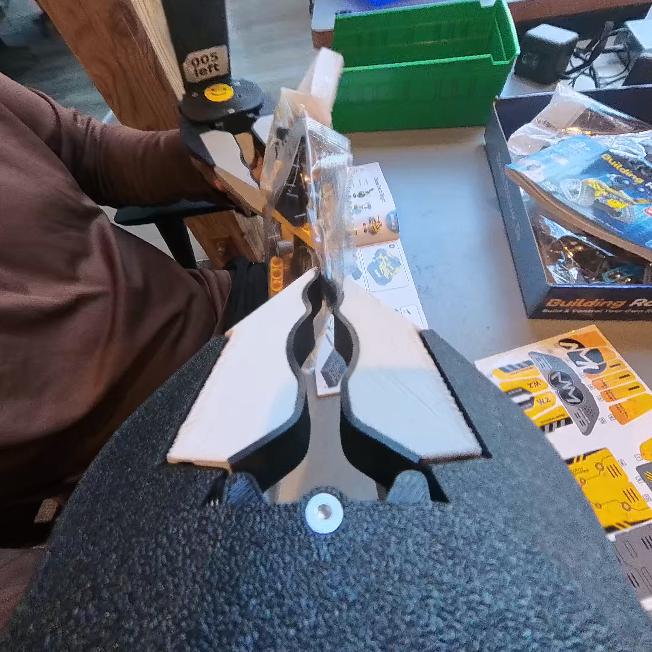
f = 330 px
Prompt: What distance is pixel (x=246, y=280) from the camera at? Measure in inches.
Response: roughly 21.7 inches

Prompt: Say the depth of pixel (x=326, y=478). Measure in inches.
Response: roughly 11.7 inches

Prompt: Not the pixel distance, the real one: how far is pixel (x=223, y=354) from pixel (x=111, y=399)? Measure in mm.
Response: roughly 336 millimeters

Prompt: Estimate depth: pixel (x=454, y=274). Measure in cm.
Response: roughly 37.8 centimeters

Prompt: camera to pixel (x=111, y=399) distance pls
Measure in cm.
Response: roughly 35.1 centimeters

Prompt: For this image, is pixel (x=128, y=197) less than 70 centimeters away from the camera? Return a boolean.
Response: true

